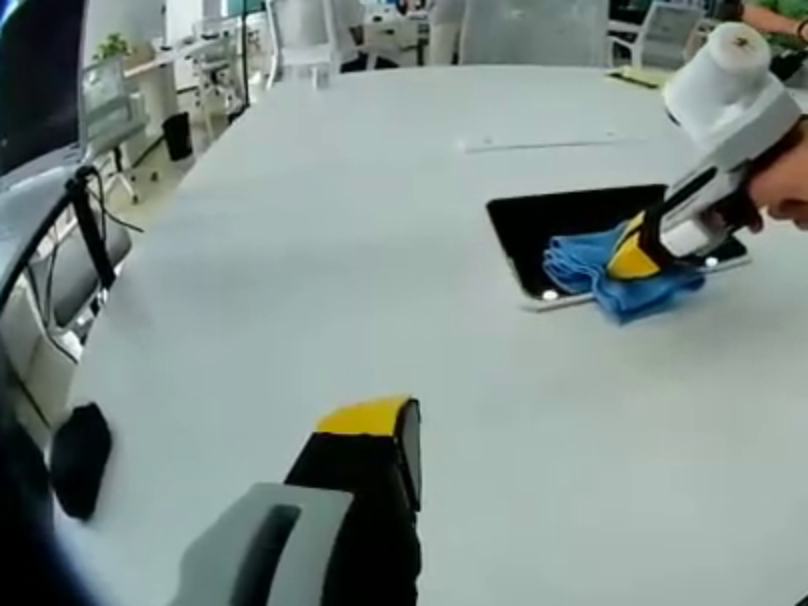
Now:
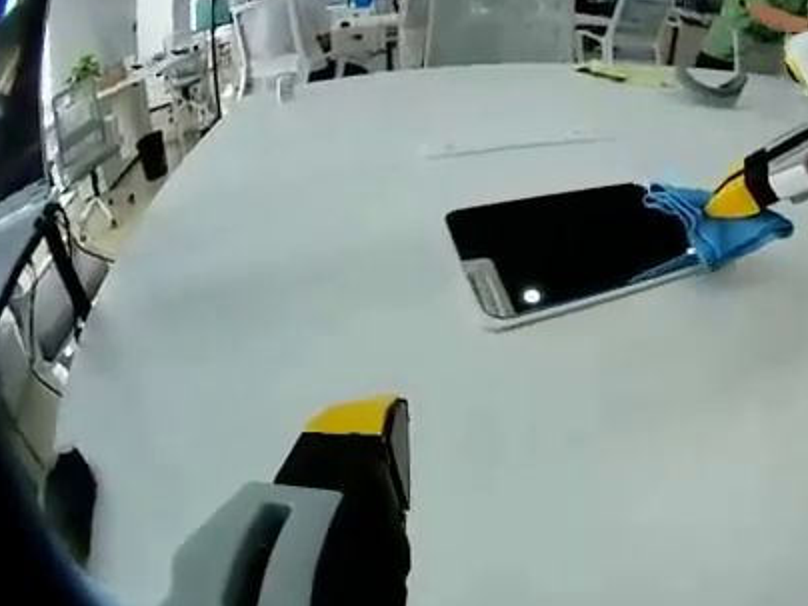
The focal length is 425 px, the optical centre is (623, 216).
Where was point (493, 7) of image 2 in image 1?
[525, 9]
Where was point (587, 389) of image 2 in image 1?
[613, 372]
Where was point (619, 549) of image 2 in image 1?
[636, 524]
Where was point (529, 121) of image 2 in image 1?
[561, 121]
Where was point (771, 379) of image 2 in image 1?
[787, 374]
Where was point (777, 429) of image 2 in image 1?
[791, 420]
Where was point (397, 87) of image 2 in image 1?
[429, 81]
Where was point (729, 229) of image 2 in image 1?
moved
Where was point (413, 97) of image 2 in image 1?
[445, 92]
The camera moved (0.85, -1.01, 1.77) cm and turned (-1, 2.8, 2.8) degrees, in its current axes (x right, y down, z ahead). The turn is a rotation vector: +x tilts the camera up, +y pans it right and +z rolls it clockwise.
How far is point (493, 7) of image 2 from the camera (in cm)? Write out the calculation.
In image 1: (525, 9)
Lens distortion: too large to triangulate
Depth ≈ 112.7 cm
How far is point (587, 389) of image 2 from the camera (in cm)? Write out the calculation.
In image 1: (613, 372)
Lens distortion: too large to triangulate
Depth ≈ 26.1 cm
